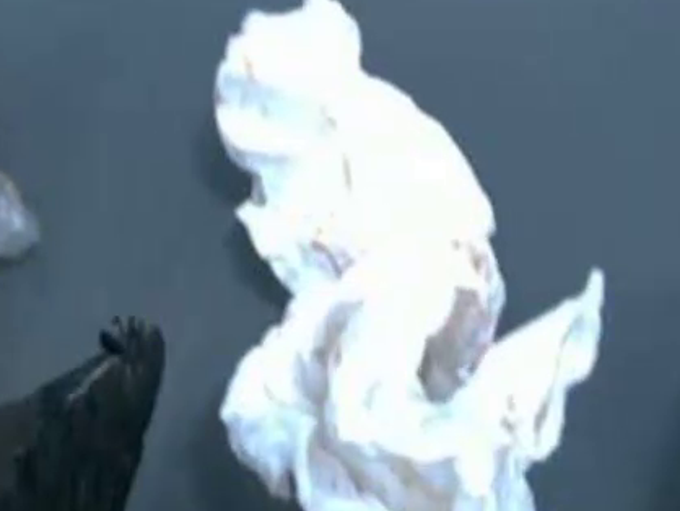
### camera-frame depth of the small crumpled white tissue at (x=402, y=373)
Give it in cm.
Around 9.2 centimeters.

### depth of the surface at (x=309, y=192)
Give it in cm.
Around 12.7 centimeters.

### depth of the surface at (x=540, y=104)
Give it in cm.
Around 16.5 centimeters.

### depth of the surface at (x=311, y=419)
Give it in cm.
Around 9.9 centimeters.

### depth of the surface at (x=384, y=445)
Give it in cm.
Around 8.6 centimeters.

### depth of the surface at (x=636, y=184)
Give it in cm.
Around 15.6 centimeters.

